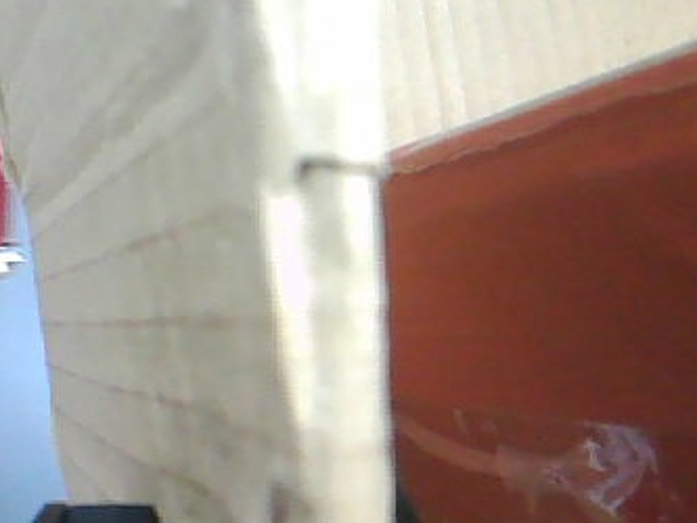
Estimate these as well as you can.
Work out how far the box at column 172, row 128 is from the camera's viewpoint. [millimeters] 94 millimeters
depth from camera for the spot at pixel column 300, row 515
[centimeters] 7.5 centimeters
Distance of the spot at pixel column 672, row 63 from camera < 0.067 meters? nope
